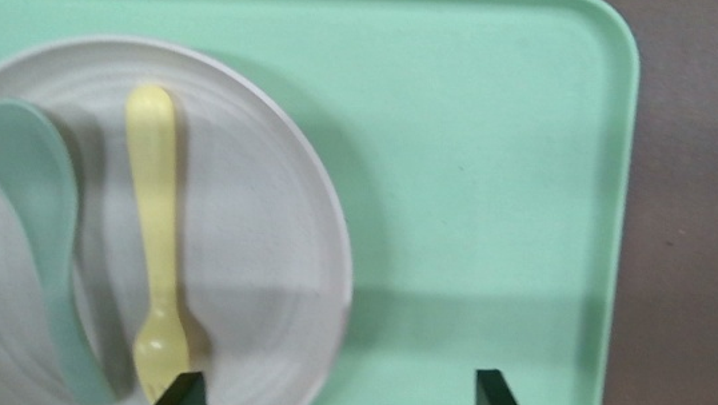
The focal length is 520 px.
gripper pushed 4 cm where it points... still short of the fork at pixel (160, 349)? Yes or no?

Yes.

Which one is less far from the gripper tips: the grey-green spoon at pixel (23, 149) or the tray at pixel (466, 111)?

tray

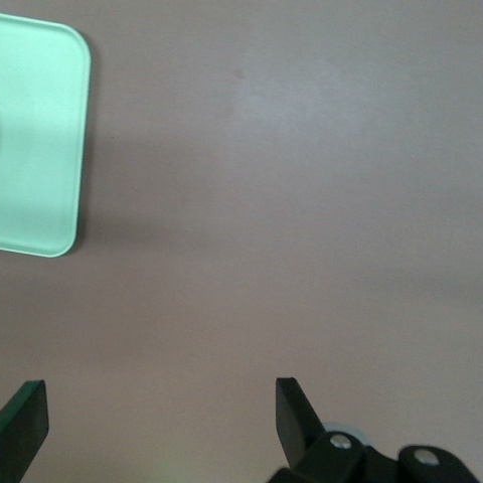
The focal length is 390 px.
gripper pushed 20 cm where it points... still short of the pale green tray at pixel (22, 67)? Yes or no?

Yes.

